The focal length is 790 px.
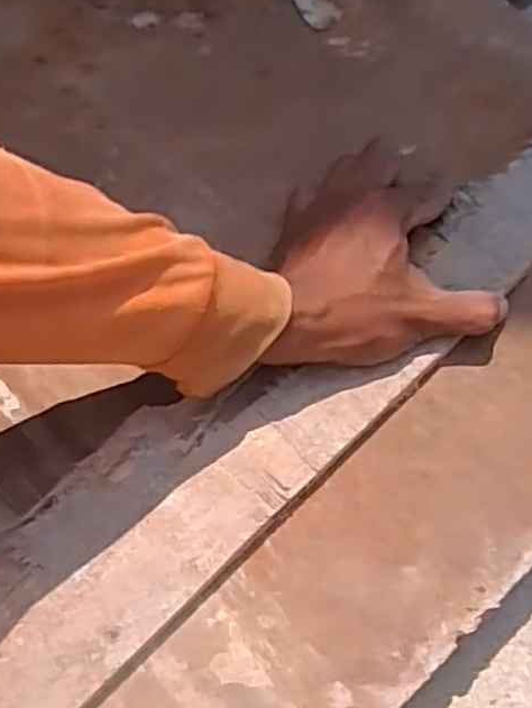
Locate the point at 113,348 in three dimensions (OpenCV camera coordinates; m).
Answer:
(-0.063, -0.001, 0.336)

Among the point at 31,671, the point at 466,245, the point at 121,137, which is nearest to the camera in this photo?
the point at 31,671

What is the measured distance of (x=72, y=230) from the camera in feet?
0.990

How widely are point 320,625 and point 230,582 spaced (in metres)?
0.048

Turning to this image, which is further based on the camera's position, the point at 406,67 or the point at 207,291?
the point at 406,67

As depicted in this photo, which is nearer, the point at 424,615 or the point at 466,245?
the point at 424,615

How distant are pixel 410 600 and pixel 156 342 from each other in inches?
6.70

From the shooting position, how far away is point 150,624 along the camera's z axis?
34.8 cm

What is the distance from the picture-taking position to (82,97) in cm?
52.5

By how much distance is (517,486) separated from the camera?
395 mm

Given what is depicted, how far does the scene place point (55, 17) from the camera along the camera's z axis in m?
0.555

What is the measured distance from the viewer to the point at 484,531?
0.384m

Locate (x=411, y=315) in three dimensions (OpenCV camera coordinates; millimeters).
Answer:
(74, -17, 404)

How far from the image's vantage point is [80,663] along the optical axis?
339 millimetres

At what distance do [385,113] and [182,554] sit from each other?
0.307 metres

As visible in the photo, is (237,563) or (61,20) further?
(61,20)

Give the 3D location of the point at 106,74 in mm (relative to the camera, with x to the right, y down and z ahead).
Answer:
(-99, -170, 534)

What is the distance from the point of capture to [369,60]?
54.3 centimetres

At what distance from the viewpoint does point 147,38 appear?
54.9 centimetres

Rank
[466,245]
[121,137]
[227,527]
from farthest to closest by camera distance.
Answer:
[121,137] > [466,245] > [227,527]

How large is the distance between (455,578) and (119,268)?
21.2cm

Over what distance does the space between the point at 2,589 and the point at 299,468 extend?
15.1 centimetres

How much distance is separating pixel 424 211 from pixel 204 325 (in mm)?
152
